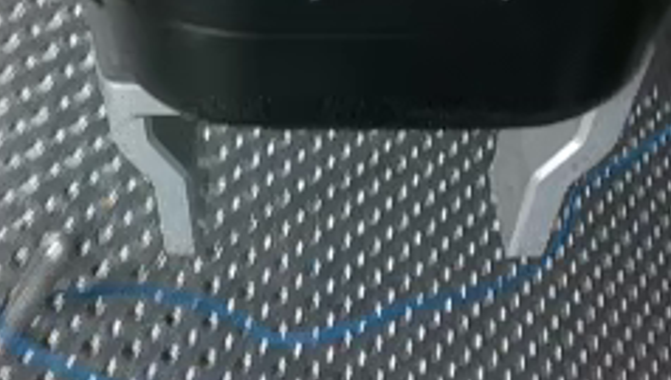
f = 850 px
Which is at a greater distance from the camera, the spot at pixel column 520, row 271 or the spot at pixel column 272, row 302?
the spot at pixel column 520, row 271
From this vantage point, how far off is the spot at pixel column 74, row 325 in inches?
16.5 inches
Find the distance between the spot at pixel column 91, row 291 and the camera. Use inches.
16.8 inches
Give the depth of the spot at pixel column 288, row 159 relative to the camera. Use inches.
19.9 inches
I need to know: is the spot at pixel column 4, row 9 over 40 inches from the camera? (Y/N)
N
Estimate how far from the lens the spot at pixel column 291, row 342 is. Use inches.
18.4 inches
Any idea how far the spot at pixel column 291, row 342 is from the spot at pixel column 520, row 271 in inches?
6.7 inches
